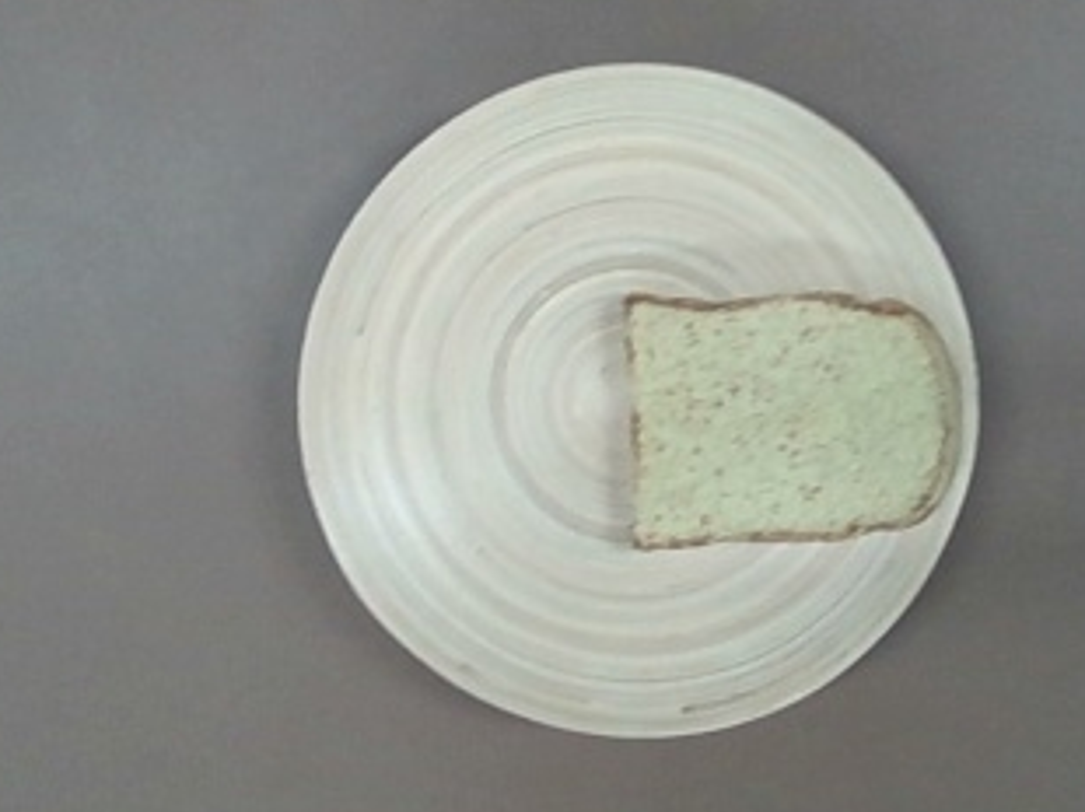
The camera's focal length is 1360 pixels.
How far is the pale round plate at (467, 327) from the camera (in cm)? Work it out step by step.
Physical span ≈ 30.0 cm
Edge pixels: (299, 400), (974, 400)
Span in pixels = 974 - 299 = 675 px
Depth = focal length * physical span / span in pixels = 1360 * 30.0 / 675 = 60.4 cm
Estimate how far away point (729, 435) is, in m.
0.610
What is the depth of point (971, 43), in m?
0.628
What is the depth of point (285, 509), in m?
0.658
